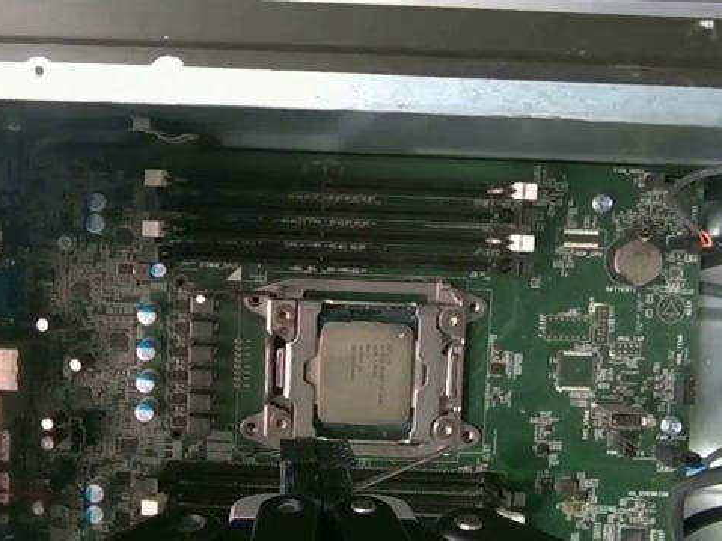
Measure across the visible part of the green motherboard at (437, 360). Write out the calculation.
True span: about 28.8 cm
Endpoints: (23, 346), (691, 369)
Span in the image = sqrt((691 - 23)^2 + (369 - 346)^2) = 668 px
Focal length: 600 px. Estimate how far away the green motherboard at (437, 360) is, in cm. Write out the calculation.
Distance from the camera = focal length * true span / span in the image = 600 * 28.8 / 668 = 25.9 cm
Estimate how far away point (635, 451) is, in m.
0.26
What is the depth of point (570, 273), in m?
0.26
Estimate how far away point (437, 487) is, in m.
0.26
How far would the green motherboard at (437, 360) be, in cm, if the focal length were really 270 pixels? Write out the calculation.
Distance from the camera = focal length * true span / span in the image = 270 * 28.8 / 668 = 11.6 cm
